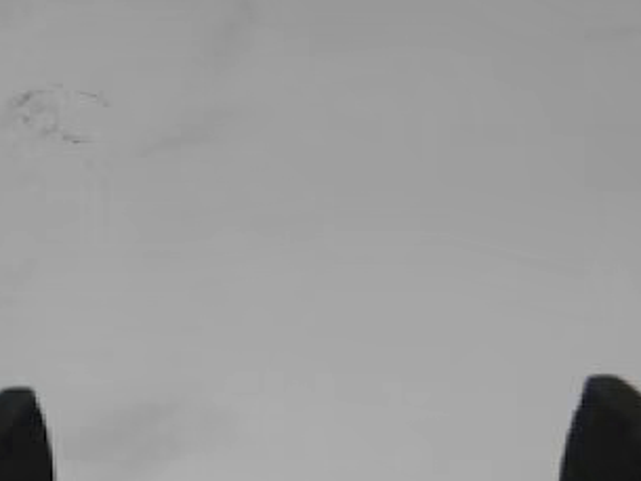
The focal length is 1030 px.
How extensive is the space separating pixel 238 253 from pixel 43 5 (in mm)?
206

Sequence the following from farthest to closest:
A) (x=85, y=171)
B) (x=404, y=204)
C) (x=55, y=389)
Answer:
(x=85, y=171) → (x=404, y=204) → (x=55, y=389)

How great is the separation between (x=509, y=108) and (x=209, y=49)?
0.15 meters

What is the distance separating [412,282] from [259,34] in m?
0.17

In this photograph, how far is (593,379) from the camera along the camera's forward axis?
1.187 feet

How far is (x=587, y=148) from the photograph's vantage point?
16.85 inches

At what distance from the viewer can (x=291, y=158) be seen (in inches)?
17.59

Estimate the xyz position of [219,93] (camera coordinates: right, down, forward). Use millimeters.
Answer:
(-47, -68, 478)

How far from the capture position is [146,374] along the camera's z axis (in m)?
0.39

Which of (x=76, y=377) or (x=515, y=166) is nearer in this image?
(x=76, y=377)

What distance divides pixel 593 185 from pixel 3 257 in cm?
24.6

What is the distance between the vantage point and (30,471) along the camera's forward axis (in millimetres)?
107

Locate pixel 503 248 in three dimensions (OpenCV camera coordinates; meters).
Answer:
(0.071, 0.003, 0.402)

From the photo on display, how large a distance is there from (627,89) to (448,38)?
8.5 cm

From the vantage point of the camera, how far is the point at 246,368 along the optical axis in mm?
385

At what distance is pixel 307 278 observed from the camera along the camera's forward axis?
0.41 meters

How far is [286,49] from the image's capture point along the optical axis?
1.611 ft

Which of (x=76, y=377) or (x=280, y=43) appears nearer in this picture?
(x=76, y=377)

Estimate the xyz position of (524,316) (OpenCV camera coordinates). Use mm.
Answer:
(76, 28, 383)

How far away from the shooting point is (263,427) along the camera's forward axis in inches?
14.55

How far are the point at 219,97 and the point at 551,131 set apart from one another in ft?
0.50

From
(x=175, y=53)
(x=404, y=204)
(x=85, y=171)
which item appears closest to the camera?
(x=404, y=204)
